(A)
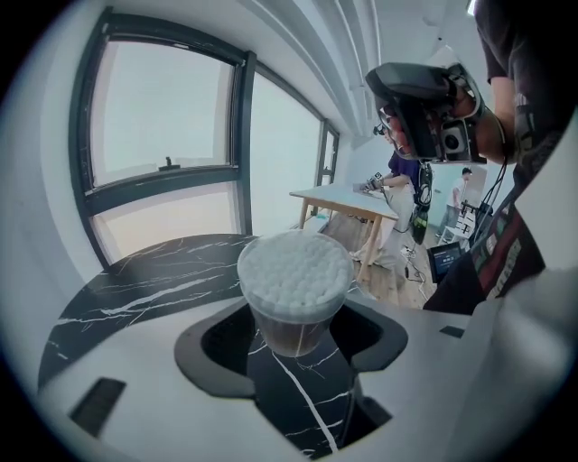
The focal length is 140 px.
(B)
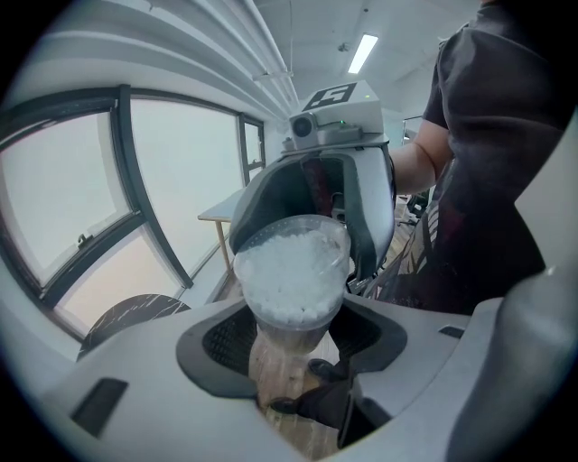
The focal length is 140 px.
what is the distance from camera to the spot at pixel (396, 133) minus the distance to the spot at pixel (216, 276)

142.6 centimetres

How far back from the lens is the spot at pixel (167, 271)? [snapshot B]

92.8 centimetres

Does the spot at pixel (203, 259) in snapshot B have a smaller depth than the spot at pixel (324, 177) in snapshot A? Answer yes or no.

yes

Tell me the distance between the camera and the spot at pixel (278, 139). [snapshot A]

118.1 centimetres

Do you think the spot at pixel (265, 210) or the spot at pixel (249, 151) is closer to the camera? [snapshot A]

the spot at pixel (249, 151)

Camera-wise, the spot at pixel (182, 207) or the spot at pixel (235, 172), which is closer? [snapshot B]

the spot at pixel (182, 207)

